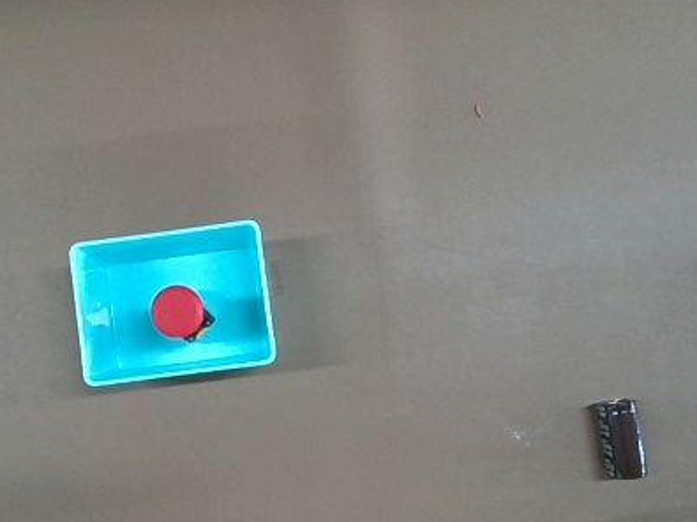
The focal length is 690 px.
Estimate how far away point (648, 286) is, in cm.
56.9
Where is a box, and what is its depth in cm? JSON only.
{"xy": [239, 323], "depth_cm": 57.8}
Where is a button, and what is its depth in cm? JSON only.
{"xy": [173, 313], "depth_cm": 50.0}
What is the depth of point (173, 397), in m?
0.575
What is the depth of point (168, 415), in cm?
57.5
